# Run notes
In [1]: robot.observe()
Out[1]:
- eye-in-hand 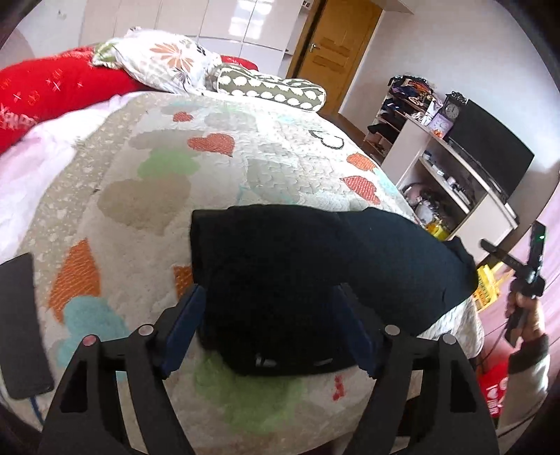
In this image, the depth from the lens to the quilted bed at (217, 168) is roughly 0.323 m.
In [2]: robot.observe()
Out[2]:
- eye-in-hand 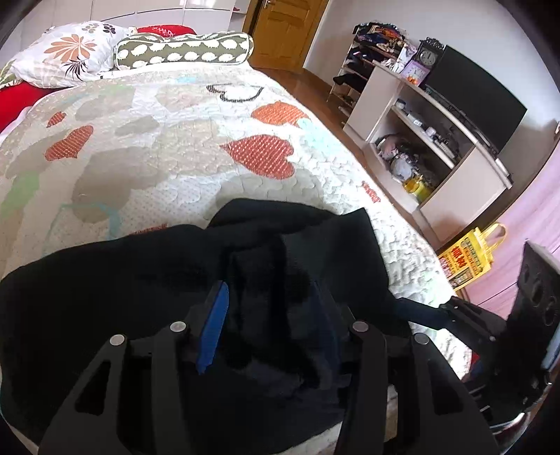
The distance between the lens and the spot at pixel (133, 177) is 0.200 m.
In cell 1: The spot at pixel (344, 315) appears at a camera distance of 0.091 m.
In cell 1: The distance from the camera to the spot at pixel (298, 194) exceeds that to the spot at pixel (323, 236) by 0.093 m.
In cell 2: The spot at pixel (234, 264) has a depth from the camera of 0.134 m.
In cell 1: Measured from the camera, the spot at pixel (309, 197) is 0.337 m away.
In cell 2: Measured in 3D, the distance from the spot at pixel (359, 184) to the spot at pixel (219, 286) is 0.267 m.
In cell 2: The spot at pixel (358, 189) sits 0.286 m from the camera.
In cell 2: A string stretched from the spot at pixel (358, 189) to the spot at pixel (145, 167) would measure 0.279 m.
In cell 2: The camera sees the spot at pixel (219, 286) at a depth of 0.101 m.
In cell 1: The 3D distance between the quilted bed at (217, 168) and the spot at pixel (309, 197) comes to 0.152 m.
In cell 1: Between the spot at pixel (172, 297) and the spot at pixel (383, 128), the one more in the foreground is the spot at pixel (172, 297).
